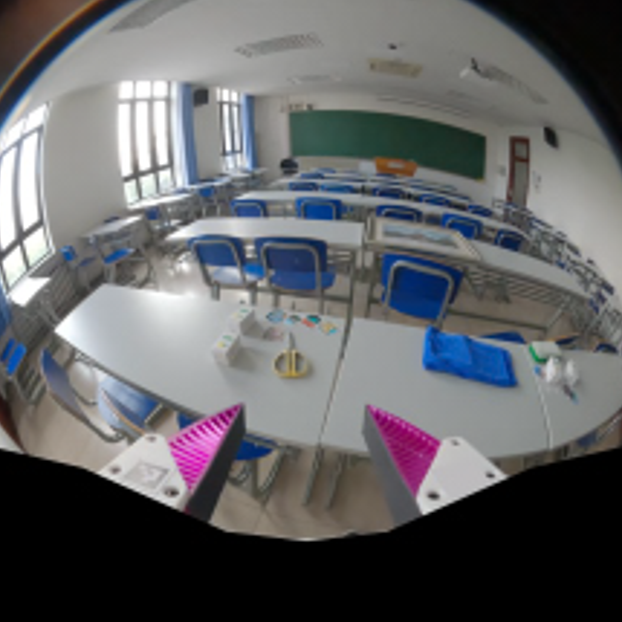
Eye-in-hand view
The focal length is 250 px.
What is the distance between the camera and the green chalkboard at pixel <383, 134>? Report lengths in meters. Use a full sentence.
The green chalkboard at pixel <383, 134> lies at roughly 5.29 metres from the camera.
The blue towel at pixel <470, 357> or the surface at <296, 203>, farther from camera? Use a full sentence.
Depth comparison of the blue towel at pixel <470, 357> and the surface at <296, 203>: the farther is the surface at <296, 203>.
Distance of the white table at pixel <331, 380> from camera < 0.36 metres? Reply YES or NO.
NO
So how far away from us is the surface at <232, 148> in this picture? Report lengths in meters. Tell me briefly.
The surface at <232, 148> is at a depth of 5.54 metres.
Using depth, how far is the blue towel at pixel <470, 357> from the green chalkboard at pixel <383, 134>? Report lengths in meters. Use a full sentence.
The blue towel at pixel <470, 357> and the green chalkboard at pixel <383, 134> are 6.90 metres apart.
